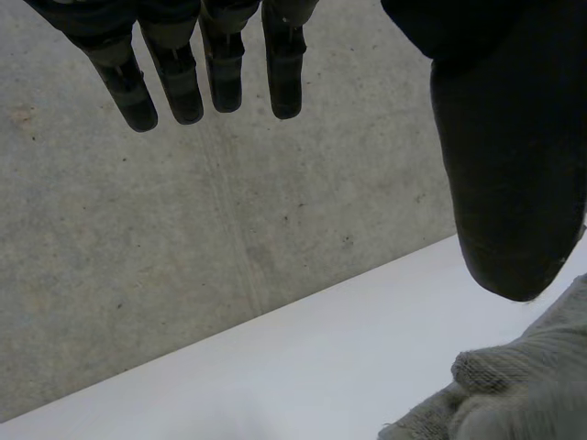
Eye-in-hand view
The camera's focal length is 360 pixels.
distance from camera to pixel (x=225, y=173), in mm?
629 mm.
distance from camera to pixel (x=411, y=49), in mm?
801 mm.
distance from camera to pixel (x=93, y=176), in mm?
549 mm.
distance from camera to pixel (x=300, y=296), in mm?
677 mm.
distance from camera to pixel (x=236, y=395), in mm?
398 mm.
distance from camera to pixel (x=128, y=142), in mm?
569 mm.
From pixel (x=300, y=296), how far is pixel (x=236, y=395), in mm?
294 mm.
